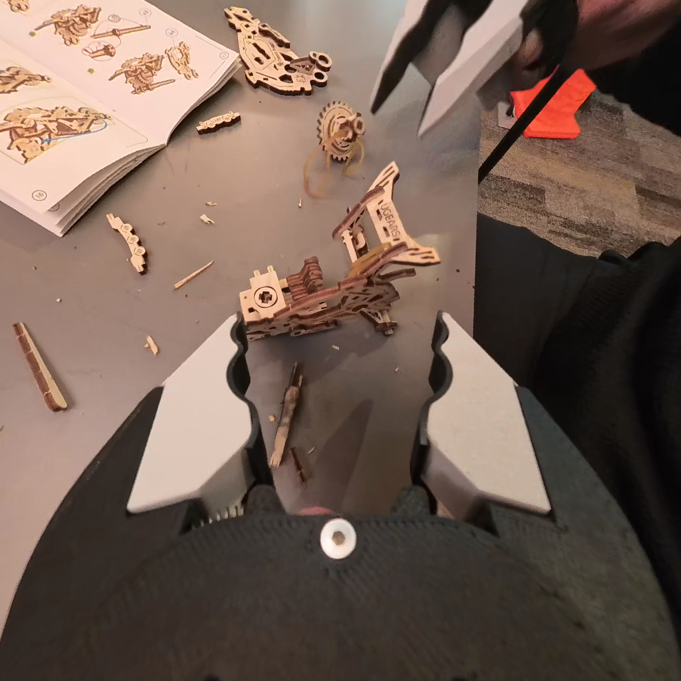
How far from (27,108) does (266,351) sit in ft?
0.643

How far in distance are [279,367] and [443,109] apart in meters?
0.181

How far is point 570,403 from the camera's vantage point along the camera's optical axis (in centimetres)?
17.8

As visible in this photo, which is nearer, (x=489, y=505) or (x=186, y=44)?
(x=489, y=505)

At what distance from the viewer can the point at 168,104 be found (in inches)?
7.50

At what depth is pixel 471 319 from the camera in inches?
7.86

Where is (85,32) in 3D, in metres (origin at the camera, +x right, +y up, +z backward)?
(-0.172, 0.208, -0.193)

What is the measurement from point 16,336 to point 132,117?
0.154 m

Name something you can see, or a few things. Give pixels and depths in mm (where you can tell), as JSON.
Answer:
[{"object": "rubber band", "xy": [306, 177]}, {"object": "axle stick", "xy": [287, 416], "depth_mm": 157}, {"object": "strip", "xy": [38, 368], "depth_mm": 142}, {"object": "grey table", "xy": [110, 313], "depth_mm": 159}, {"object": "part-built wooden model assembly", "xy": [324, 294], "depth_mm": 143}, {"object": "flat wooden body panel", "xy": [272, 62], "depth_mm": 221}]

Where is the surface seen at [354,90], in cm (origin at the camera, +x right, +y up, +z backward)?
(1.1, 20.6, -23.5)

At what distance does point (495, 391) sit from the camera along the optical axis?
0.085m

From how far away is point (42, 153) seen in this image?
158mm

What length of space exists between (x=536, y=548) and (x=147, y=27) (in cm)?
34.4

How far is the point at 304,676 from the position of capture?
3.6cm

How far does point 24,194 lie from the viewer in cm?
15.0

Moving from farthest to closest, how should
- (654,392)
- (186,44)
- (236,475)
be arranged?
(186,44)
(654,392)
(236,475)

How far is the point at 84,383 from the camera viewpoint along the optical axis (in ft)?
0.485

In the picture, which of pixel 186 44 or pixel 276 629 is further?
pixel 186 44
